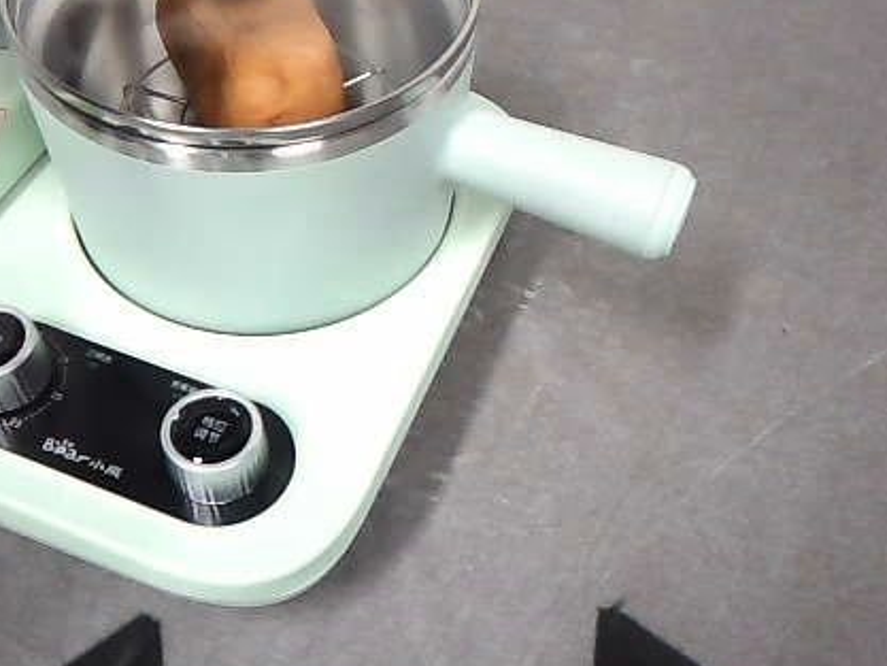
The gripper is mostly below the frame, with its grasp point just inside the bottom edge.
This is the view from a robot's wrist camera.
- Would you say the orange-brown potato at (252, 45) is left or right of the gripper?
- Hmm, left.
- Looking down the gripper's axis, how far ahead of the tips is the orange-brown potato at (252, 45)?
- Approximately 9.2 in.
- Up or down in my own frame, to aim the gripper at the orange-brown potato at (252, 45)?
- Go up.
